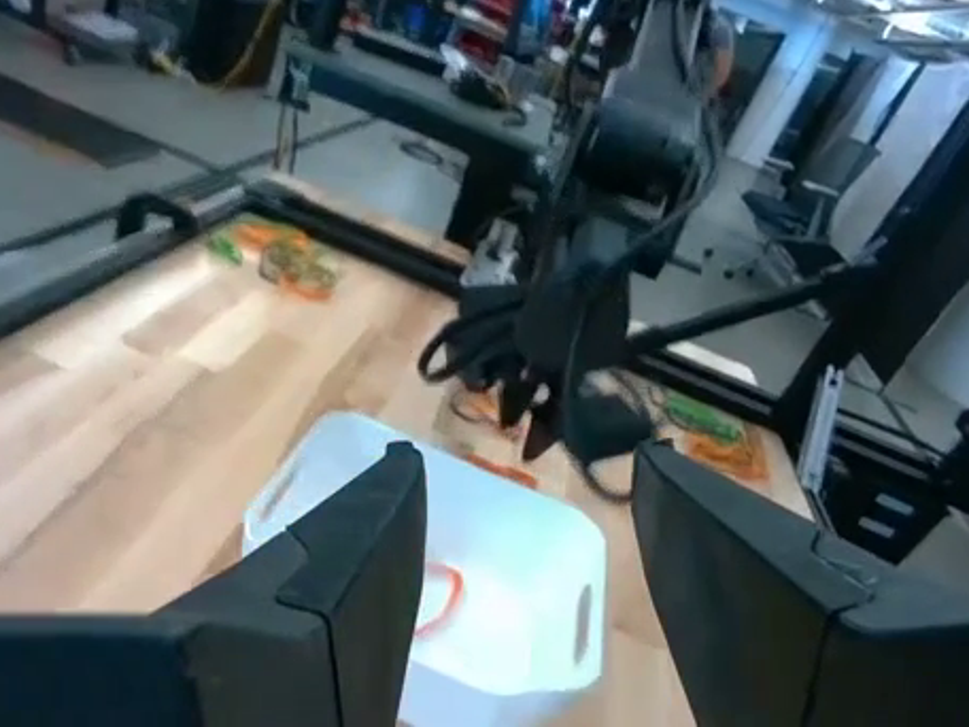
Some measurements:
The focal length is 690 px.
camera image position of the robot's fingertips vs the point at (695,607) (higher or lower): higher
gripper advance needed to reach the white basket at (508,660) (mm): 239
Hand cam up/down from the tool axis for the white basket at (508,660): down
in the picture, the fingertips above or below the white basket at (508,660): above
